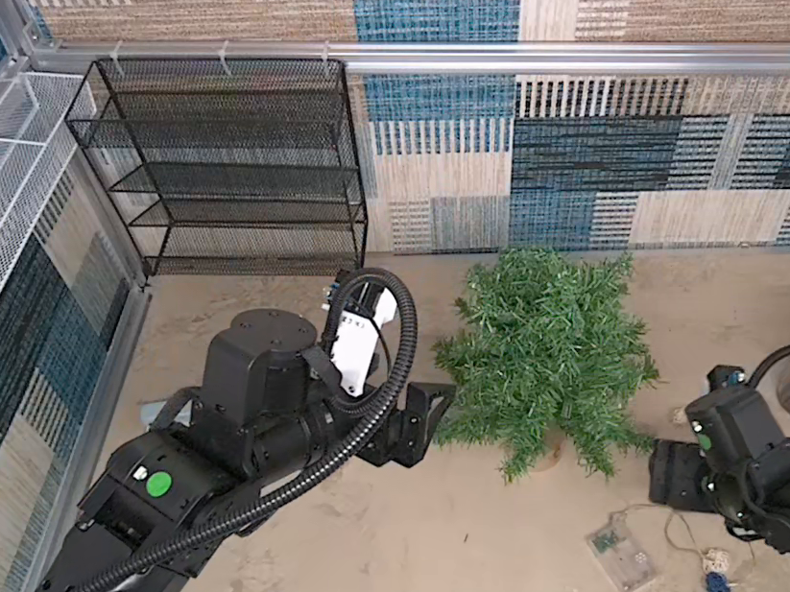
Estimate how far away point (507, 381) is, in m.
0.76
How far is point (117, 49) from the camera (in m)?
0.94
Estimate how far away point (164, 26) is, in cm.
94.0
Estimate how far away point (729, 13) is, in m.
0.95
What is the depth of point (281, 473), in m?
0.51
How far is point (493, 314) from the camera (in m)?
0.74
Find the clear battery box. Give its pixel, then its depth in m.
(614, 544), 0.909 m
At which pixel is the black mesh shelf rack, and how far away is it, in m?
(189, 153), 1.105 m
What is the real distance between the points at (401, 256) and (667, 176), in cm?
46.3
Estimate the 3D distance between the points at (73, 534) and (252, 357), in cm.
14.8
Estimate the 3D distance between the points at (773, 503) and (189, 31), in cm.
87.8
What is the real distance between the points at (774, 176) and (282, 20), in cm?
77.8
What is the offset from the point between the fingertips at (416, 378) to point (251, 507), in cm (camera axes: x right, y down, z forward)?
-9.5, 7.0, -19.2
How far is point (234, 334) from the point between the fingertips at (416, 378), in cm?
22.6
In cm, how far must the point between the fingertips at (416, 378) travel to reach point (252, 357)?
23.4
